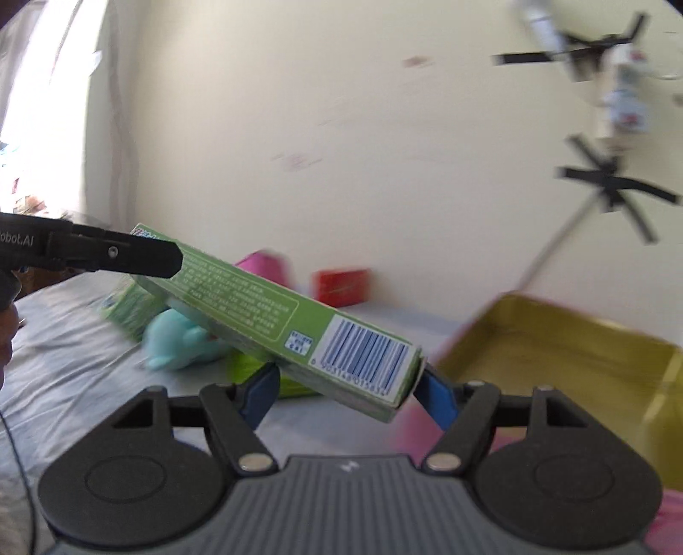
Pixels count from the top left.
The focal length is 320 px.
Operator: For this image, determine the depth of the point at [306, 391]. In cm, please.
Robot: Around 27.1 cm.
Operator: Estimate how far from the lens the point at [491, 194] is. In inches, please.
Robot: Around 15.5 in.
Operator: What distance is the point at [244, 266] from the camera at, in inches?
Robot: Around 13.4 in.
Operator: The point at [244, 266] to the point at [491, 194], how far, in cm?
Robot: Around 33.6 cm.
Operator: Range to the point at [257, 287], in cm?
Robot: Around 13.1 cm.
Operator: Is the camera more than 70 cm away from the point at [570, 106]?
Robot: No.
